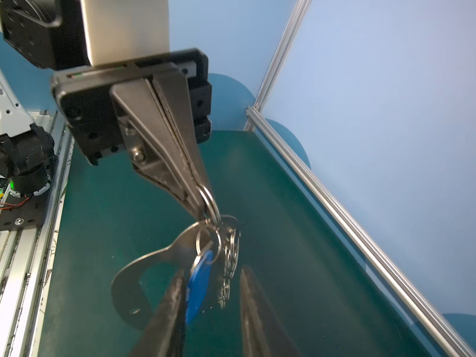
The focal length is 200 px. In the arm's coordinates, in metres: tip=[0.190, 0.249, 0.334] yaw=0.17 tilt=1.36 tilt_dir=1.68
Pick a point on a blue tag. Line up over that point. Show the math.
Blue tag: at (197, 286)
Going straight down, the gripper lands at: (204, 282)
Gap right in the image ≈ -0.003 m
Gap up in the image ≈ -0.001 m
Image right, in the arm's axes = (cos(yaw), sin(yaw)) = (cos(0.17), sin(0.17)) = (0.986, 0.169)
Image up, in the arm's axes = (-sin(yaw), cos(yaw)) = (-0.169, 0.986)
Move = gap right · image right + gap up · image up = -0.003 · (0.986, 0.169) + (-0.001) · (-0.169, 0.986) = (-0.003, -0.001) m
New position = tip + move = (0.190, 0.249) + (-0.003, -0.001) = (0.187, 0.248) m
Length of the move = √((-0.003)² + (-0.001)²) = 0.003 m
Already lined up (within 0.02 m)? 0.003 < 0.02, so yes
